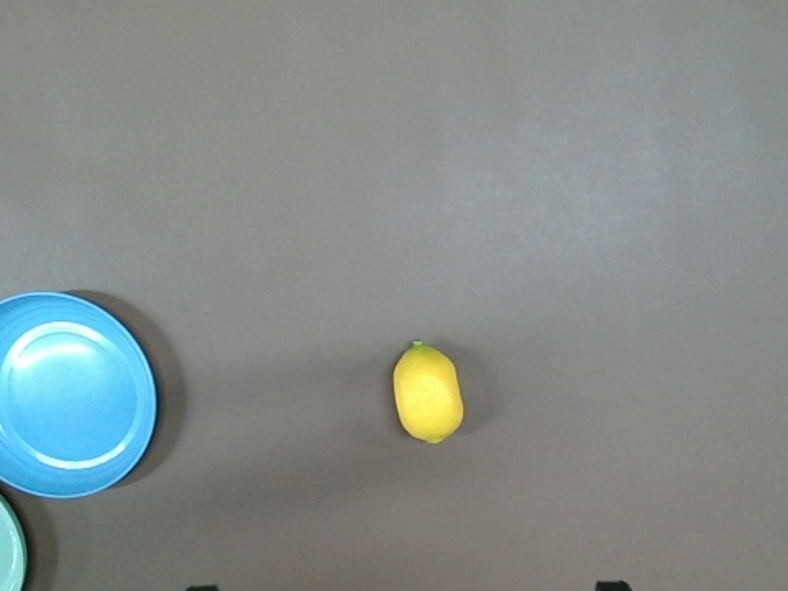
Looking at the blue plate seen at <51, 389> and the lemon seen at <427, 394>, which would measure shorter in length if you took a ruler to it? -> lemon
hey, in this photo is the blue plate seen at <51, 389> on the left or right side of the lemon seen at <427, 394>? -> left
